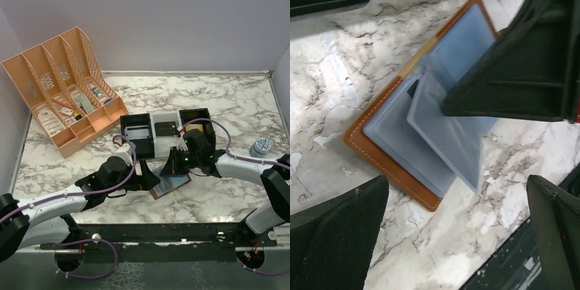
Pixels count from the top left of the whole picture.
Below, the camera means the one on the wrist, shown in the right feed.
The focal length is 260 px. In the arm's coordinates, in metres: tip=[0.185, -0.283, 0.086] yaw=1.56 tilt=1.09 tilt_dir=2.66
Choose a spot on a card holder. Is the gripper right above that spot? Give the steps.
Card holder: pixel (398, 142)
Going straight down, the gripper lands at: (410, 175)
Error right in the picture: about -0.012 m
Error up in the picture: about 0.024 m
Picture right, in the arm's axes = (cos(yaw), sin(yaw)) = (cos(1.56), sin(1.56)) = (0.011, 1.000)
Picture up, in the arm's axes = (-sin(yaw), cos(yaw)) = (-1.000, 0.011)
Move = error right * picture right + error up * picture up = -0.012 * (0.011, 1.000) + 0.024 * (-1.000, 0.011) = (-0.024, -0.012) m
Goal = tip + move = (0.185, -0.283) + (-0.024, -0.012) = (0.161, -0.295) m
Length of the move = sqrt((-0.024)^2 + (-0.012)^2) = 0.027 m
Lined up (within 0.02 m)? 0.027 >= 0.02, so no
